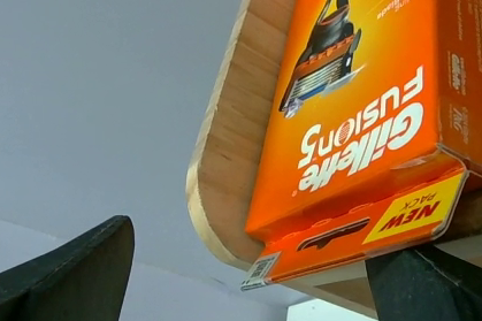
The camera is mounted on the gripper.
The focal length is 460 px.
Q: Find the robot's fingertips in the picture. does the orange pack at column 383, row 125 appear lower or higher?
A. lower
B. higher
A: B. higher
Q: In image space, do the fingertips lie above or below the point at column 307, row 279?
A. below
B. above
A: B. above
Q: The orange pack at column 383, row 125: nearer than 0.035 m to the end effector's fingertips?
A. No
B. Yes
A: A. No
